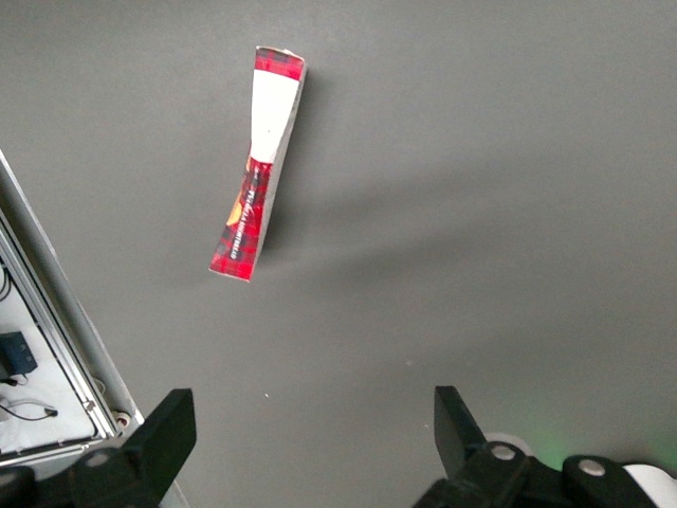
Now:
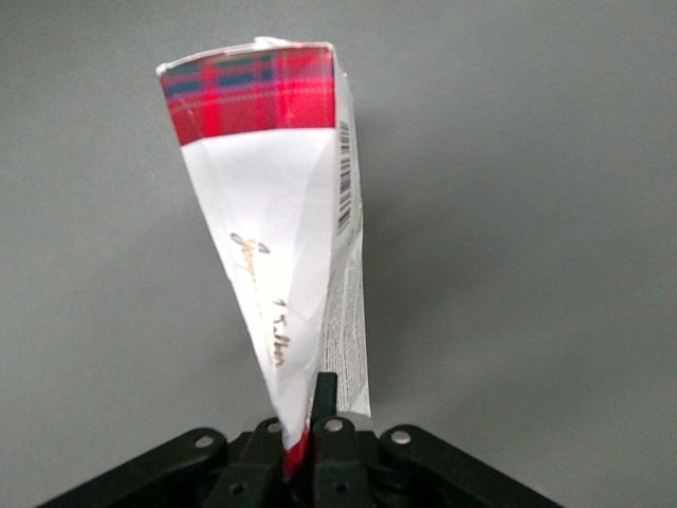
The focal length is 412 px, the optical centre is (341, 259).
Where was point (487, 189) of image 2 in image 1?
[410, 153]
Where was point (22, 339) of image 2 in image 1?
[116, 165]
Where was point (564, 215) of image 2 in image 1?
[451, 181]
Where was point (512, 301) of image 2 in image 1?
[410, 226]
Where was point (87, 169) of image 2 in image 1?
[185, 75]
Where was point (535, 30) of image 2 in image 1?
[457, 69]
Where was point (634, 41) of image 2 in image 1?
[509, 92]
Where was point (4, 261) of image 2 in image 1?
[121, 115]
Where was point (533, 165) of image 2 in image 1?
[439, 146]
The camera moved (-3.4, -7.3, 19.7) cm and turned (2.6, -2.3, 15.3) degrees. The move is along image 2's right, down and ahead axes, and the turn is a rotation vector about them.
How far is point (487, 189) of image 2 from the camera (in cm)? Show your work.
Same point in image 1: (410, 153)
Lens distortion: small
Without the rotation = (410, 153) rotated by (-2.6, 2.3, -15.3) degrees = (398, 155)
Shift in x = 398 - 487 = -89 px
Pixels from centre = 398 - 341 = 57 px
Depth = (focal length * move right - pixels from centre * move ahead) / shift = (412 * (-3.4) - 57 * 19.7) / (-89) = (-1400.8 - 1122.9) / (-89) = -2523.7 / (-89) = 28.4 cm
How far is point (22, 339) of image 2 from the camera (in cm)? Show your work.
Same point in image 1: (116, 165)
Lens distortion: small
Without the rotation = (116, 165) rotated by (-2.6, 2.3, -15.3) degrees = (124, 245)
Shift in x = 124 - 22 = 102 px
Pixels from centre = 124 - 341 = -217 px
Depth = (focal length * move right - pixels from centre * move ahead) / shift = (412 * (-3.4) - (-217) * 19.7) / 102 = (-1400.8 - (-4274.9)) / 102 = 2874.1 / 102 = 28.2 cm
